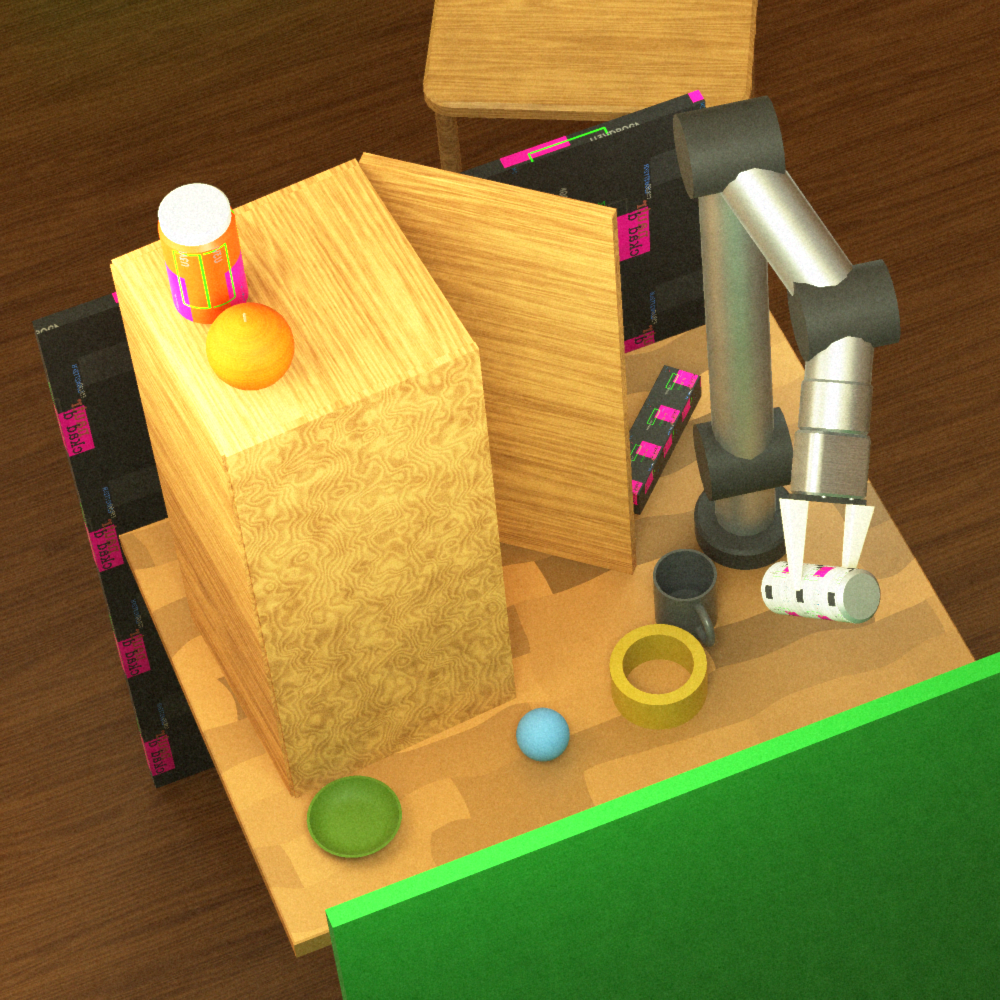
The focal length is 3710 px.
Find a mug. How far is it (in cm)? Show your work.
Pixel: (687, 593)
Edges: (685, 549), (685, 630)
Size in the image = 630 - 549 = 81 px
Actual size ≈ 8.7 cm
Depth = focal length × actual size / size in the image = 3710 × 8.7 / 81 = 398.5 cm
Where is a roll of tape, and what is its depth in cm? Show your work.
Pixel: (657, 648)
Edges: (659, 624), (659, 729)
Size in the image = 729 - 624 = 105 px
Actual size ≈ 11.4 cm
Depth = focal length × actual size / size in the image = 3710 × 11.4 / 105 = 402.8 cm
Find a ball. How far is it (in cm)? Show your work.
Pixel: (542, 734)
Edges: (516, 735), (569, 735)
Size in the image = 569 - 516 = 53 px
Actual size ≈ 5.6 cm
Depth = focal length × actual size / size in the image = 3710 × 5.6 / 53 = 392.0 cm
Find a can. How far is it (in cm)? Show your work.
Pixel: (822, 593)
Edges: (818, 618), (823, 565)
Size in the image = √((823 - 818)² + (618 - 565)²) = 53 px
Actual size ≈ 5.2 cm
Depth = focal length × actual size / size in the image = 3710 × 5.2 / 53 = 364.0 cm
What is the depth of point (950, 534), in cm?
505.3
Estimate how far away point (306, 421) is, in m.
3.45
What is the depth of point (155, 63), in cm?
566.2
